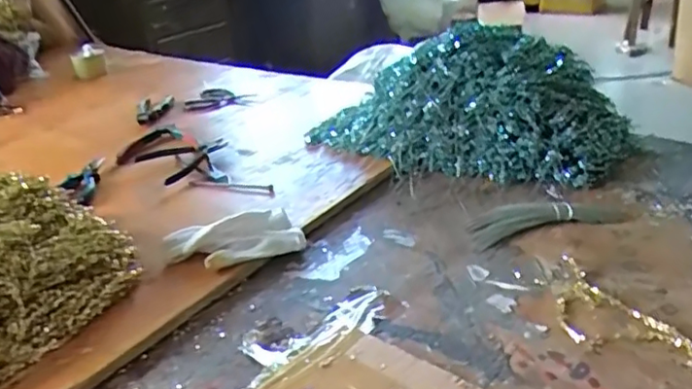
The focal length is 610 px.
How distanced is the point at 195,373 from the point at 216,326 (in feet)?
0.23

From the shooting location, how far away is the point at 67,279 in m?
0.65

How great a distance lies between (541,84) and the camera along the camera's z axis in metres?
0.83

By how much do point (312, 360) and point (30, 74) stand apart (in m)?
1.18

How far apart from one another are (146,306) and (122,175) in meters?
0.36

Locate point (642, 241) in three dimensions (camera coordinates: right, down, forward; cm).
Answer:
(33.6, 5.3, 69.4)

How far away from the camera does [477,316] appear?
61.4 cm

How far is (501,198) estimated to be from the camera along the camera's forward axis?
79.3 cm

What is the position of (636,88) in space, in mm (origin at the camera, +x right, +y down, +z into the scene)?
(1218, -447, 2573)

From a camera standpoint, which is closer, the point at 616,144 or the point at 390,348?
the point at 390,348

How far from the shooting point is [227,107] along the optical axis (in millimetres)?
1209

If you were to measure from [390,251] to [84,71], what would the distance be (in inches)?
42.39

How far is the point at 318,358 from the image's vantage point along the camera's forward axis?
57.7cm

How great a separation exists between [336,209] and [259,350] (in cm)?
26.8

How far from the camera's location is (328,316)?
2.093 ft

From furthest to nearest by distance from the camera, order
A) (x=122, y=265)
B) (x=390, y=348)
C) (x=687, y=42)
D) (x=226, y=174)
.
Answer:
(x=687, y=42) > (x=226, y=174) > (x=122, y=265) > (x=390, y=348)

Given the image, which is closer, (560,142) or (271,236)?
(271,236)

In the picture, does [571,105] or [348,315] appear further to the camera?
[571,105]

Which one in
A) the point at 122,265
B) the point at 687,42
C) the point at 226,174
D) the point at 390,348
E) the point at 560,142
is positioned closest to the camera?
the point at 390,348

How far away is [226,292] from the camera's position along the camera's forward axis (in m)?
0.69

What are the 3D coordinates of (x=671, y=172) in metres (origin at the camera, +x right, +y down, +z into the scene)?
(0.440, -0.030, 0.829)

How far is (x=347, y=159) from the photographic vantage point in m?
0.93

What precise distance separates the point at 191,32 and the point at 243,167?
5.384ft
